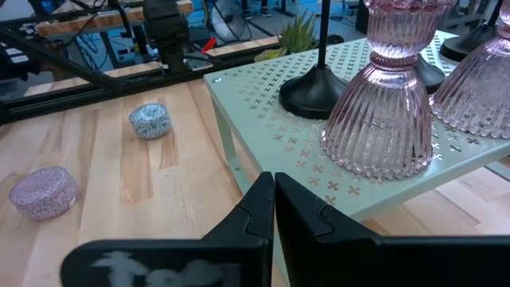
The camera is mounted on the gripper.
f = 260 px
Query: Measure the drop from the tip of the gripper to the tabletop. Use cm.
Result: About 16.9 cm
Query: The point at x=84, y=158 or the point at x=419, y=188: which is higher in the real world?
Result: The point at x=419, y=188
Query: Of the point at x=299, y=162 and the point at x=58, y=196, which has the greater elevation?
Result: The point at x=299, y=162
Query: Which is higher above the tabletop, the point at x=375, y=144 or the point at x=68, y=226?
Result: The point at x=375, y=144
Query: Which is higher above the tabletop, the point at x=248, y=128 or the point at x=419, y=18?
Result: The point at x=419, y=18
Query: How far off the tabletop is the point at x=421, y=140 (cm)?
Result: About 15.5 cm
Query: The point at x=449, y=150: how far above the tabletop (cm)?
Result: About 13.5 cm
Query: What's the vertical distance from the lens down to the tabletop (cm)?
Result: About 25.2 cm
